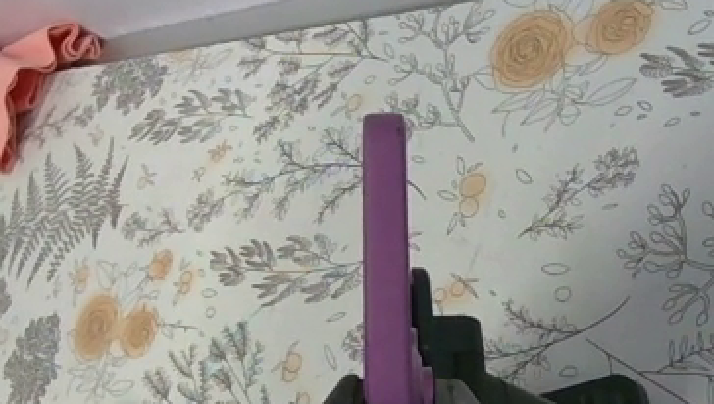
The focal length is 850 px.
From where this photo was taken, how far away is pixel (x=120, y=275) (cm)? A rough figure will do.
50 cm
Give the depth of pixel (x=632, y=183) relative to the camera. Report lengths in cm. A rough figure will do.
32 cm
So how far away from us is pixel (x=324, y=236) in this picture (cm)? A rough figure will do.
41 cm
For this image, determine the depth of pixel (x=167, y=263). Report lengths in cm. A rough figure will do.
48 cm
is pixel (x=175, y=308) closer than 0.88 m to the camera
yes
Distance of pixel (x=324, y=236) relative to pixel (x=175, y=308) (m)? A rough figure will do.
0.10 m
